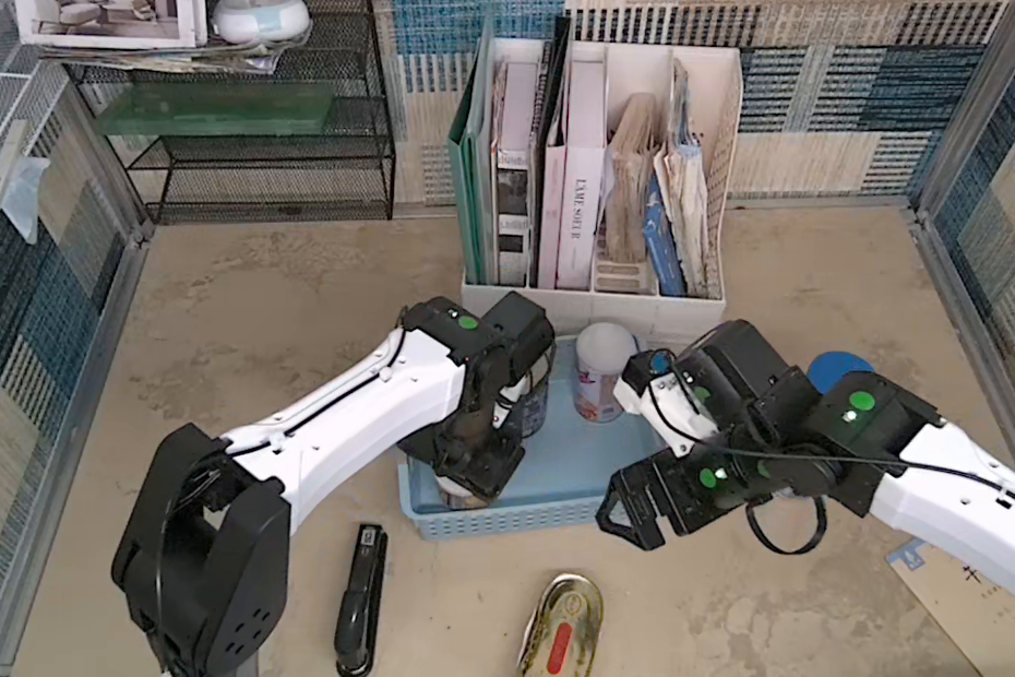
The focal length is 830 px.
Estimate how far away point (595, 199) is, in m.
0.98
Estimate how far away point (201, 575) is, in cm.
47.3
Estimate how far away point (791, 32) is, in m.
1.06
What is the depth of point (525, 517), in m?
0.88
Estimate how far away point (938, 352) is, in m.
1.08
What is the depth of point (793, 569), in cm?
89.6
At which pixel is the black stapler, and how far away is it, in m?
(357, 626), 0.816 m
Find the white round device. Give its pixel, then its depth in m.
(253, 16), 0.869 m
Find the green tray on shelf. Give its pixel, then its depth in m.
(248, 109), 1.041 m
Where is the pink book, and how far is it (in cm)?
(573, 198), 97.7 cm
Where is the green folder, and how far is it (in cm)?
(470, 140), 86.7 cm
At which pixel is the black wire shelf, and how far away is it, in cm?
(281, 109), 104.8 cm
